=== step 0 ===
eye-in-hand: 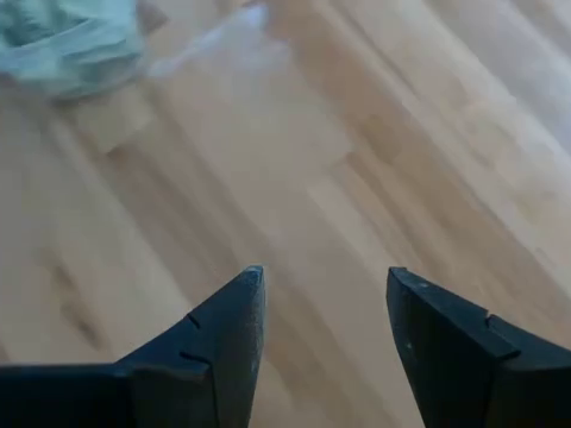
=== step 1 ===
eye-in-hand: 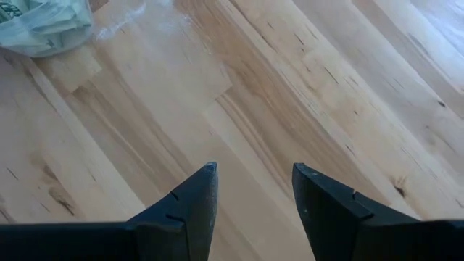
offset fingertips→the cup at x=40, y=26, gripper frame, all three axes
left by 16.3 centimeters, up by 6.8 centimeters, forward by 10.3 centimeters
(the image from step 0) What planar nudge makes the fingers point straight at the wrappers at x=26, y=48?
left by 15.1 centimeters, up by 6.7 centimeters
